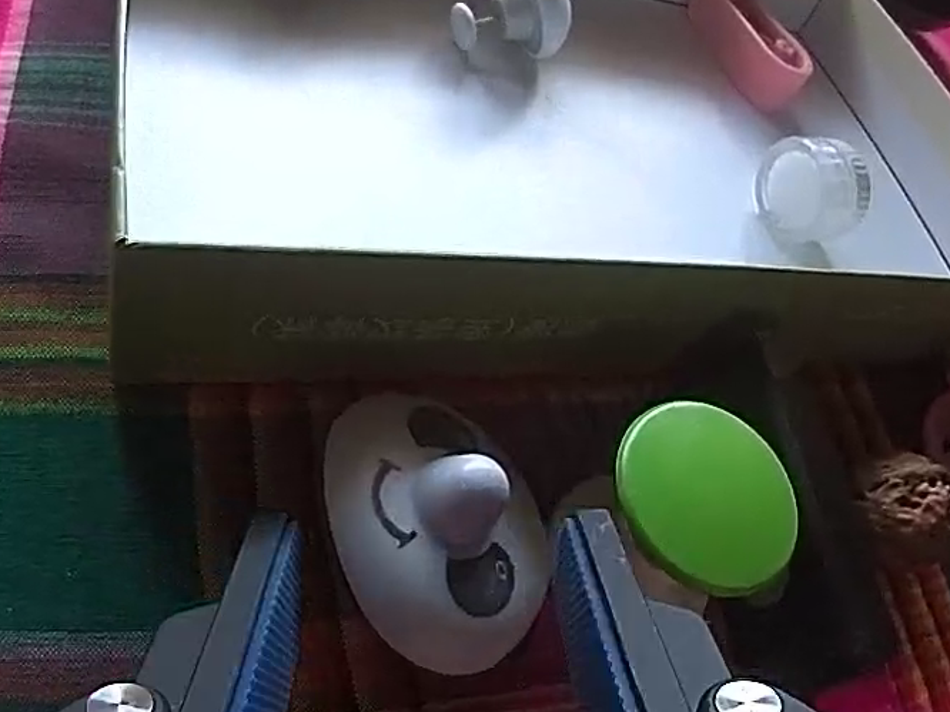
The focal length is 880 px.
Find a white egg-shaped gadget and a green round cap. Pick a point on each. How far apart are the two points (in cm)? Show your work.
White egg-shaped gadget: at (430, 557), depth ≈ 11.6 cm
Green round cap: at (703, 500), depth ≈ 12.6 cm
Gap across the image ≈ 4.2 cm
Depth gap = 12.6 − 11.6 = 1.0 cm
Straight-line distance = √(gap across the image² + depth gap²) = √(4.2² + 1.0²) = 4.3 cm
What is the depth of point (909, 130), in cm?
25.2
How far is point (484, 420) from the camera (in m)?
0.16
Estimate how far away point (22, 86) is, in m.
0.17
